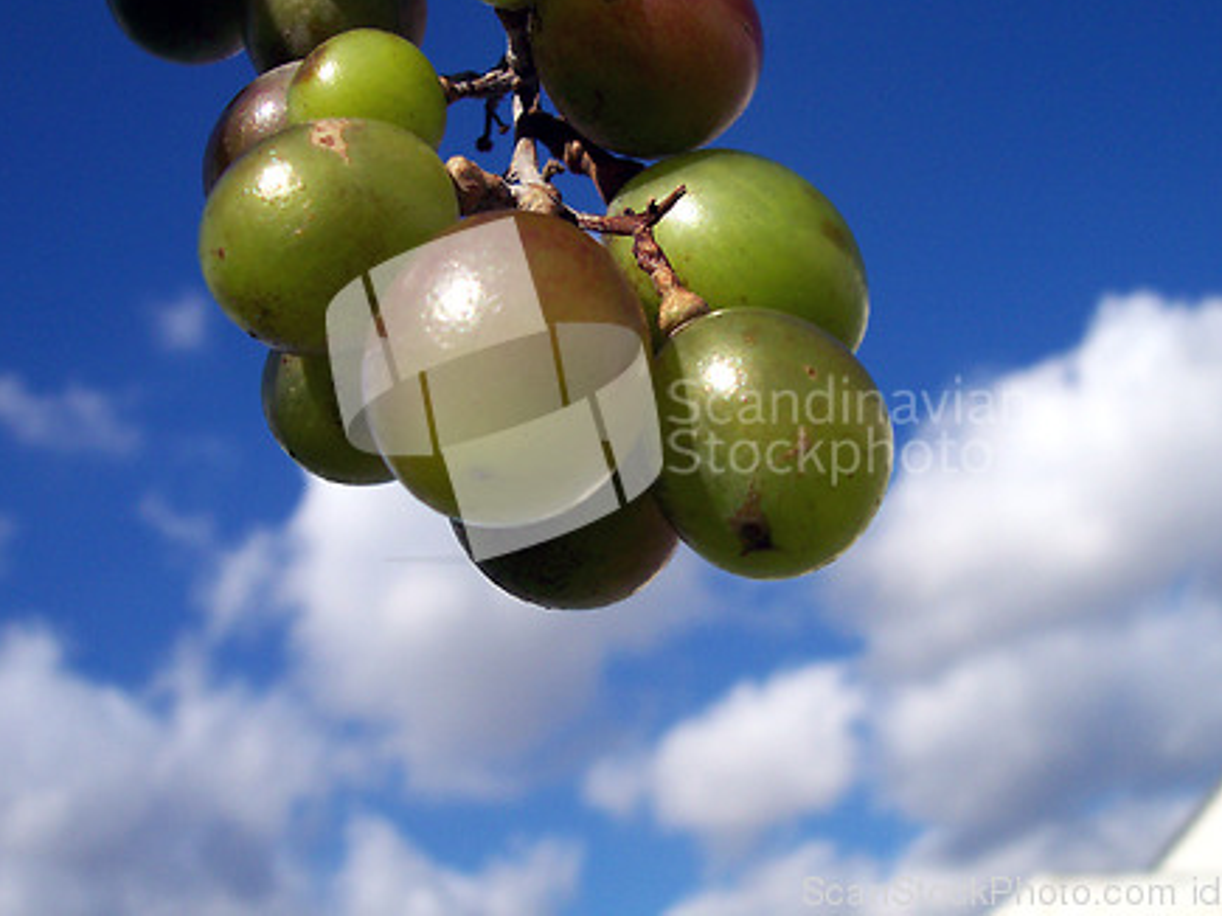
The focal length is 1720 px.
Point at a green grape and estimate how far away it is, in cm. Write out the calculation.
Pixel: (498, 363)
Endpoints: (459, 515), (540, 214)
Size in the image = sqrt((540 - 459)^2 + (515 - 214)^2) = 312 px
True size: about 2.0 cm
Distance from the camera = focal length * true size / size in the image = 1720 * 2.0 / 312 = 11.0 cm
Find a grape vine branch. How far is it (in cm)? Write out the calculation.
Pixel: (566, 158)
Endpoints: (470, 74), (695, 316)
Size in the image = sqrt((695 - 470)^2 + (316 - 74)^2) = 330 px
True size: about 2.8 cm
Distance from the camera = focal length * true size / size in the image = 1720 * 2.8 / 330 = 14.6 cm
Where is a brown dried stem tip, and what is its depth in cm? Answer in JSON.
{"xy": [653, 257], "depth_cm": 12.8}
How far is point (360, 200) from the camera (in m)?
0.12
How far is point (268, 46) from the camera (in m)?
0.15
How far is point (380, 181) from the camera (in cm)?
11.9
